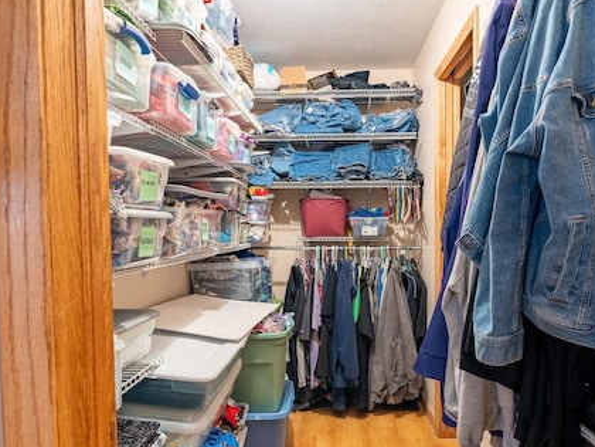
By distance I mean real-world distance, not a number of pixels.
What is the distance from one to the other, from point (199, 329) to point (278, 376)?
0.65 metres

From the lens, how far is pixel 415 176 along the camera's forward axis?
2.64 metres

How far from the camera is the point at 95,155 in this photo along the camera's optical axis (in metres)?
0.59

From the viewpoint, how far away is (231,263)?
2.07m

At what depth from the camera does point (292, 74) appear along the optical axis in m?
2.79

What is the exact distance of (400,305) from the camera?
2476mm

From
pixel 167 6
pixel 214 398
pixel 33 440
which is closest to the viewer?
pixel 33 440

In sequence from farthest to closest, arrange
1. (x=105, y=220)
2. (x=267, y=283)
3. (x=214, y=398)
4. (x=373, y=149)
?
1. (x=373, y=149)
2. (x=267, y=283)
3. (x=214, y=398)
4. (x=105, y=220)

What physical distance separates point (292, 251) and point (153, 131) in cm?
207

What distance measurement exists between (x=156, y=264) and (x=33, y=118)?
0.63 metres

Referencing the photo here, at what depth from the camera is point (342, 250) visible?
279cm

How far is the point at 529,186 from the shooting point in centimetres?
74

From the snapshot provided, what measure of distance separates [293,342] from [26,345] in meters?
2.20

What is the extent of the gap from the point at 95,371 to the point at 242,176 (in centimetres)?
171

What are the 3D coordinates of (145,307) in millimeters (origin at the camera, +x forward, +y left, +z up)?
(1633, 622, -350)

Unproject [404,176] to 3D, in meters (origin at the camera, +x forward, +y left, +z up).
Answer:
(2.64, -0.76, 0.32)

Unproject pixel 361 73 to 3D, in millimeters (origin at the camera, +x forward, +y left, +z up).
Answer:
(2814, -485, 1091)

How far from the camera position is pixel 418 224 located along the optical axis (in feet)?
9.24

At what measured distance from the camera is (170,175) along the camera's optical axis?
5.61ft

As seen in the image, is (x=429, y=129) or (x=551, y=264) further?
(x=429, y=129)

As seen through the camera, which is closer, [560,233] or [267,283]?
[560,233]

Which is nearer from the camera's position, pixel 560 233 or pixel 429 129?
pixel 560 233

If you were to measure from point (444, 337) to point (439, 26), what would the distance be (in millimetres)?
1909
